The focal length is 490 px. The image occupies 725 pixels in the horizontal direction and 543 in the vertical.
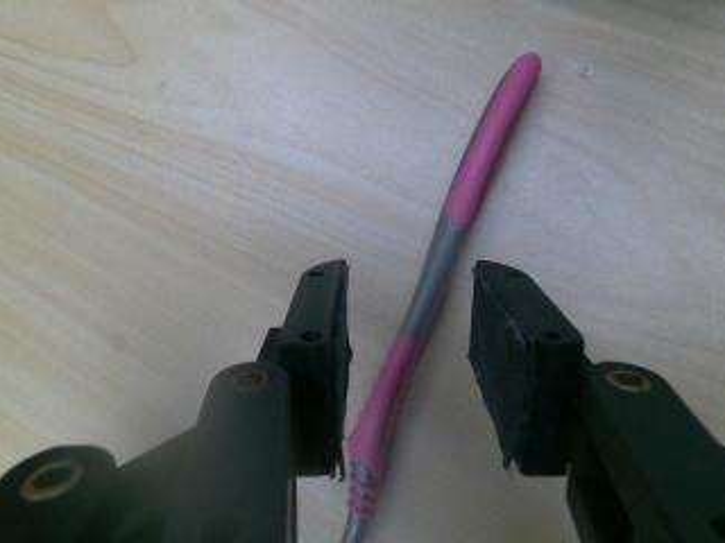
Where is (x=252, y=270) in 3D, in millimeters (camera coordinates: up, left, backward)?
(0, 34, -151)

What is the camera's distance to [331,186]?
0.146 m

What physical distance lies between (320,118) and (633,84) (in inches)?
3.38

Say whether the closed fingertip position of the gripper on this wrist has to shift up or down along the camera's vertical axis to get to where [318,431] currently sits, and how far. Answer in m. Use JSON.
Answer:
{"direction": "down", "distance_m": 0.019}

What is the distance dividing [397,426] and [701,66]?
4.88 inches

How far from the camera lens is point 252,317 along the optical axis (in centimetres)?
15.1

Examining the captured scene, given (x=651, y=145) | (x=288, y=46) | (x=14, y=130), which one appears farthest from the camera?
(x=14, y=130)

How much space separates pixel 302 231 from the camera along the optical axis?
0.148 metres

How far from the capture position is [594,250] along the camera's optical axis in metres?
0.128

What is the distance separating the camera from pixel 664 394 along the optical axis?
6.5 cm

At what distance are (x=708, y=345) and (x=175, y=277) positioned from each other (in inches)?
5.97

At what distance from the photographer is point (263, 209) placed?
151 mm

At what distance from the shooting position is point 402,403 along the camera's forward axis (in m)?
0.139

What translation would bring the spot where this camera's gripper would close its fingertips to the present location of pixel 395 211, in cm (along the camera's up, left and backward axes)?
(2.4, 0.1, -2.9)

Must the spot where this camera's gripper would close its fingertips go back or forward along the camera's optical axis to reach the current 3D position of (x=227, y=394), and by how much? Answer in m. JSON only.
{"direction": "back", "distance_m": 0.046}

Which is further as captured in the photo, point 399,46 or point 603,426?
point 399,46

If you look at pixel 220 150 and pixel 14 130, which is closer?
pixel 220 150

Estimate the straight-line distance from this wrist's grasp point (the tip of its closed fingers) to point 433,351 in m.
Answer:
0.032

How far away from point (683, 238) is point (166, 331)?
151 mm

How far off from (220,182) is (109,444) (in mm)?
94

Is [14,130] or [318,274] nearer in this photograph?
[318,274]

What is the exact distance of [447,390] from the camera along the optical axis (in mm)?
136

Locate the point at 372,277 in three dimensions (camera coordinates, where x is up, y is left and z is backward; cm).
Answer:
(-0.2, -0.3, -14.2)

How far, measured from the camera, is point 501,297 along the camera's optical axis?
85mm

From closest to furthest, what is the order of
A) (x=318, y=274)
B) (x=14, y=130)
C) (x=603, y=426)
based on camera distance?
(x=603, y=426), (x=318, y=274), (x=14, y=130)

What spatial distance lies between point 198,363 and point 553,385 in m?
0.115

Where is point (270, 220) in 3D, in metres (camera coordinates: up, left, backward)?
(0.016, 0.028, -0.150)
